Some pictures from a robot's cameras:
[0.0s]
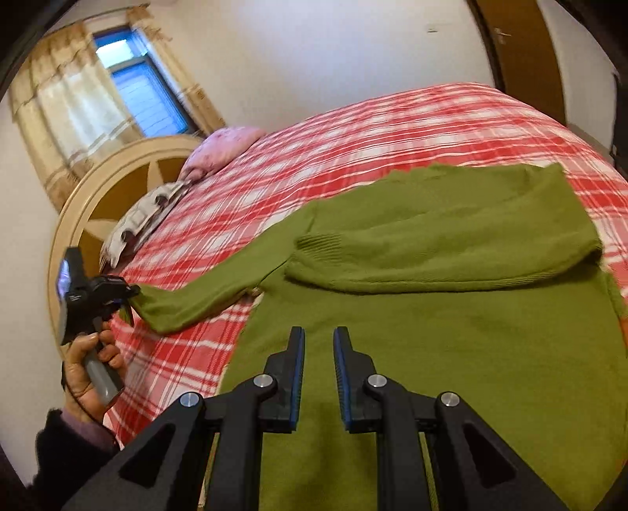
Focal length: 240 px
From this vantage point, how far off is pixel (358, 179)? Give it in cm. 40.1 centimetres
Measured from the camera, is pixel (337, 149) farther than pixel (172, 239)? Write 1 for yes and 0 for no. 0
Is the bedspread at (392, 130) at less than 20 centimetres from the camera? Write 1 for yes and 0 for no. 0
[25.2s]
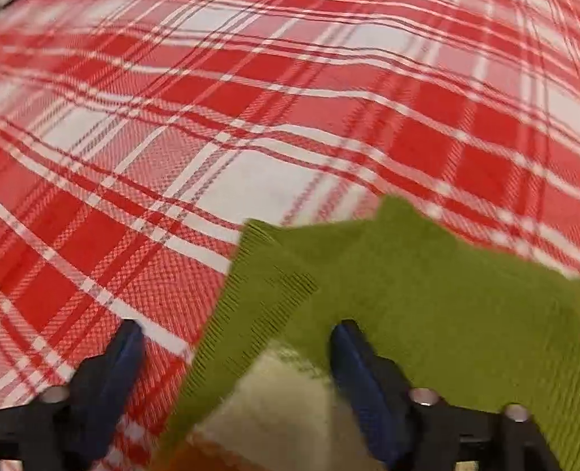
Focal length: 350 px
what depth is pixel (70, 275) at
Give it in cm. 15.0 centimetres
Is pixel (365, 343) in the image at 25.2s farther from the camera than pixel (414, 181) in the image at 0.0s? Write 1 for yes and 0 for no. 0
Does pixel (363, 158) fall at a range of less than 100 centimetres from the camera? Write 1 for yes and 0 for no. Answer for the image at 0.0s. 1
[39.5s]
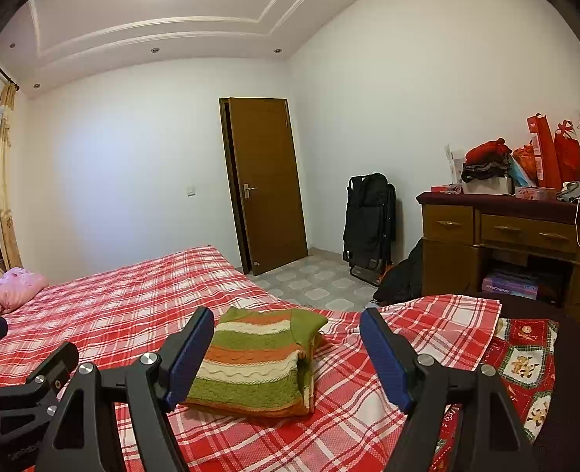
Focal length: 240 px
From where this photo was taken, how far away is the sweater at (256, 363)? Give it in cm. 34.4 centimetres
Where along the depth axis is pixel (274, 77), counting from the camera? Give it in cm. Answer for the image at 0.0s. 164.5 centimetres
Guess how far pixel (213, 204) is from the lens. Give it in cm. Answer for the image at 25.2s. 16.5 centimetres
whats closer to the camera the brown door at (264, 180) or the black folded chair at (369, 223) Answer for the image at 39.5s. the black folded chair
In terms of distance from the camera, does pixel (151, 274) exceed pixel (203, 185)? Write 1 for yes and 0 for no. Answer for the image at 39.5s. 0
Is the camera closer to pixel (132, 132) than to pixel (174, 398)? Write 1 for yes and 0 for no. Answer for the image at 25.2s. 0
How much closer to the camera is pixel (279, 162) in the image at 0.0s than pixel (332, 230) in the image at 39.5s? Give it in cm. 193.6 centimetres
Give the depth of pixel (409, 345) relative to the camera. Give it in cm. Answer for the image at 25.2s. 11.4 centimetres
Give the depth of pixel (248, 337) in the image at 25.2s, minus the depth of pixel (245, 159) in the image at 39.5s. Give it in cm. -236.3 centimetres
